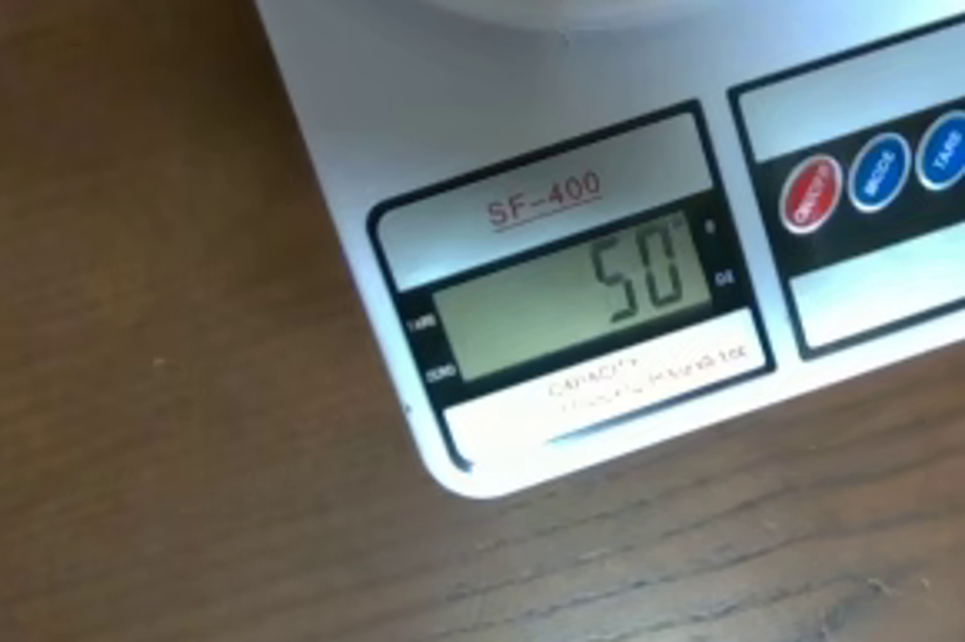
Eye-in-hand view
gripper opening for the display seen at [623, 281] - 1.8 centimeters
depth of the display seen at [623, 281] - 21.1 centimeters
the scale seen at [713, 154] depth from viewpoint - 20.8 centimeters
